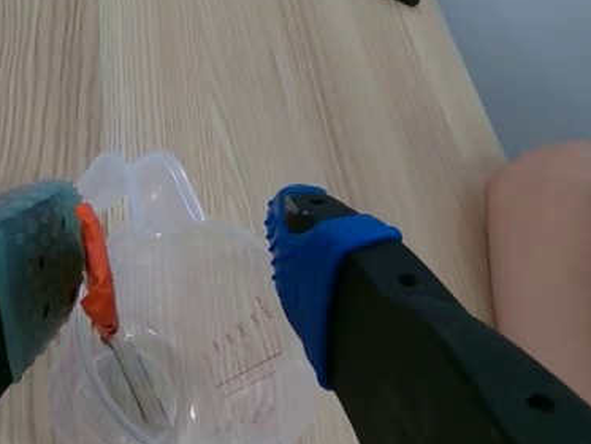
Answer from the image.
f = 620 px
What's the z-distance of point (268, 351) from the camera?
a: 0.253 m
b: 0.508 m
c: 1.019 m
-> a
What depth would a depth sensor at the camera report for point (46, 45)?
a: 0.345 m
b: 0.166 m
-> a
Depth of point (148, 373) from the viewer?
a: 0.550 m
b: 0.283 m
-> b
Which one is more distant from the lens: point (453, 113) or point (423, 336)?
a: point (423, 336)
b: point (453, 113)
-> b
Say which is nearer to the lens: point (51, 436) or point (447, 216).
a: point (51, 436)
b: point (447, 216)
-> a
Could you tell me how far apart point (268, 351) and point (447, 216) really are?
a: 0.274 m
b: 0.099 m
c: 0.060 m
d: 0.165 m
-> a
